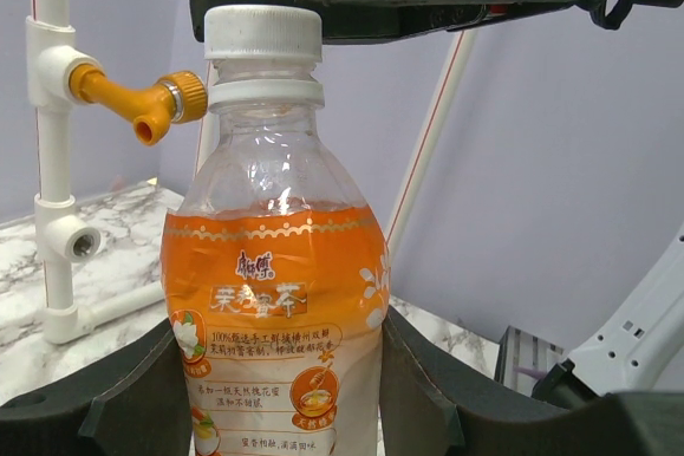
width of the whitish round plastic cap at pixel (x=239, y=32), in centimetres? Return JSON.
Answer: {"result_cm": 1.1}
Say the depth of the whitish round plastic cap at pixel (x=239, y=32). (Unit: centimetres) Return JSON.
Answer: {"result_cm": 10.5}
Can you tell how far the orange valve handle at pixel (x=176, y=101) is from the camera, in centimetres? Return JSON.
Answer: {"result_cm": 34.7}
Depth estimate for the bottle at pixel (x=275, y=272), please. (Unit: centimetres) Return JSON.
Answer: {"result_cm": 10.3}
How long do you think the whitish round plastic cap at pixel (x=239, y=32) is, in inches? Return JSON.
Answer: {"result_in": 1.1}
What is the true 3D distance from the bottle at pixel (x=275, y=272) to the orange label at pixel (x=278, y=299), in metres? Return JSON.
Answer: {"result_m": 0.006}
